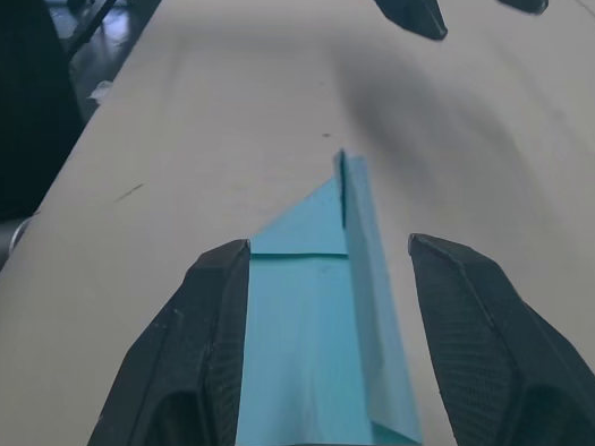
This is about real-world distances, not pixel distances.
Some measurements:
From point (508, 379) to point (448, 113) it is 244 mm.
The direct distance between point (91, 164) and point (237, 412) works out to 202 mm.
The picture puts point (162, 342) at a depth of 66 mm.
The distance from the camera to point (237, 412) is 81 mm.
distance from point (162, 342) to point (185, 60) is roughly 291 mm
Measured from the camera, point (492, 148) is 257 mm away.
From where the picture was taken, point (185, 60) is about 316 mm away.
